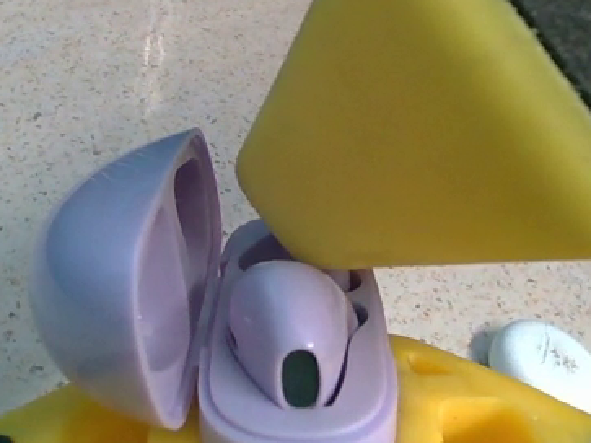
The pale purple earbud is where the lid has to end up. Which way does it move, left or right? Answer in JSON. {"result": "right"}
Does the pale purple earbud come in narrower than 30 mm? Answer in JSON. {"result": true}
